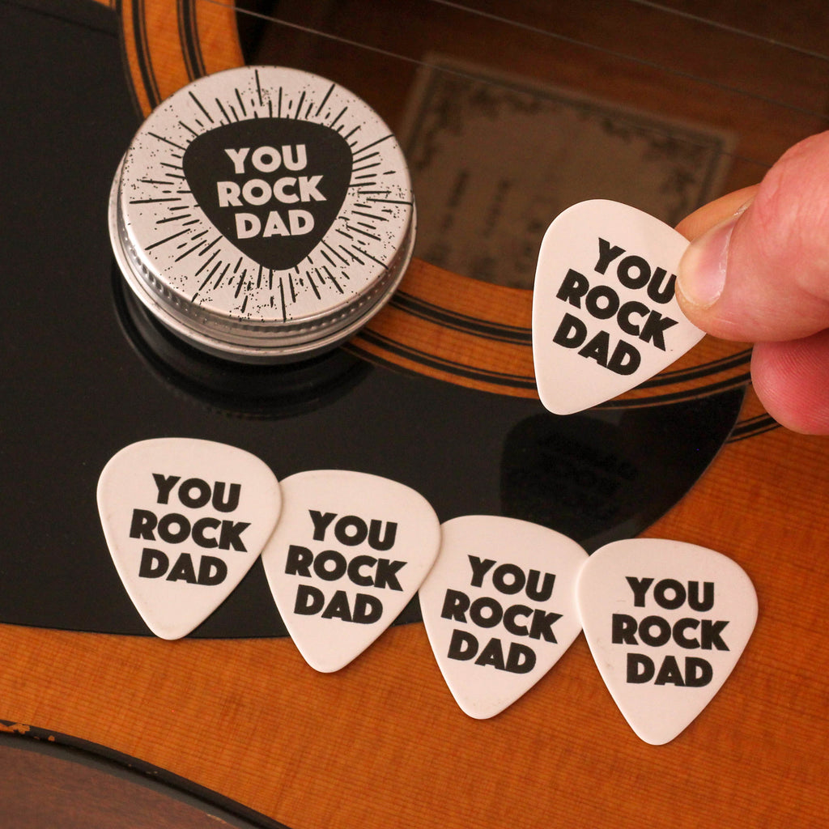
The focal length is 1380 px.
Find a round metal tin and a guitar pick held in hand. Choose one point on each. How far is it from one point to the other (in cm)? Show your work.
Round metal tin: at (264, 213), depth ~ 19.1 cm
Guitar pick held in hand: at (605, 304), depth ~ 18.7 cm
Offset in the image plane ~ 4.8 cm
Depth offset = 19.1 - 18.7 = 0.4 cm
Straight-line distance = sqrt(offset in the image plane**2 + depth offset**2) = sqrt(4.8**2 + 0.4**2) = 4.8 cm
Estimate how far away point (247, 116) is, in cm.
19.5
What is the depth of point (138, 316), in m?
0.203
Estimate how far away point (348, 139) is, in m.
0.197
